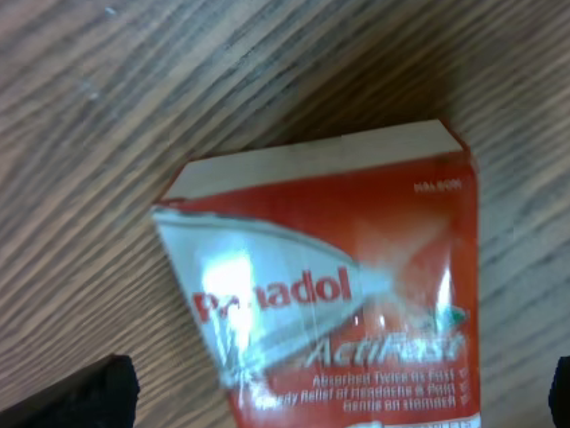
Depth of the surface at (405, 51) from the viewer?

Around 4.2 inches.

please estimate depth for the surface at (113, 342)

6.1 inches or so.

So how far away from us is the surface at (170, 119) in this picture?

Approximately 4.7 inches.

